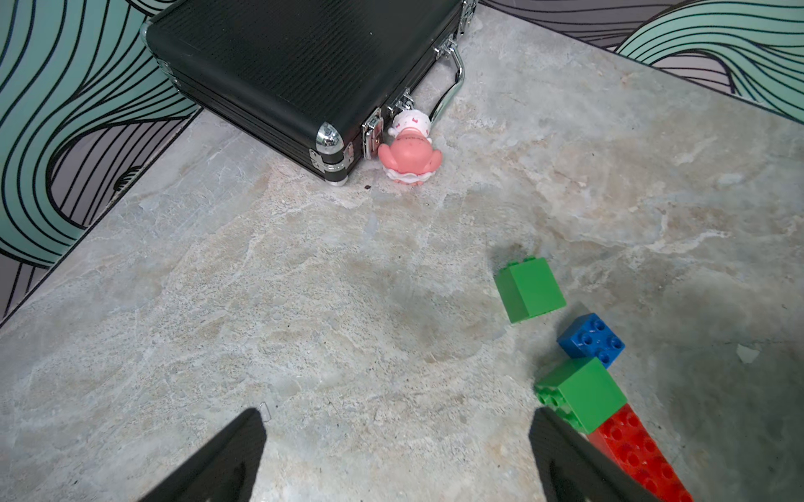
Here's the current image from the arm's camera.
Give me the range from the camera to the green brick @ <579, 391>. 19.4 centimeters
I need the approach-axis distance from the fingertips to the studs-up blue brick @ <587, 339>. 10.4 centimeters
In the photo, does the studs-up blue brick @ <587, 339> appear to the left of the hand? no
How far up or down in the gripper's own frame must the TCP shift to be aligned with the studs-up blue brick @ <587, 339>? down: 6.3 centimeters
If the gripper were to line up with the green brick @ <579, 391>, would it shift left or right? right
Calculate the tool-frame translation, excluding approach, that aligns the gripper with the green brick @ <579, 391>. right: 12.6 centimeters, then down: 7.7 centimeters
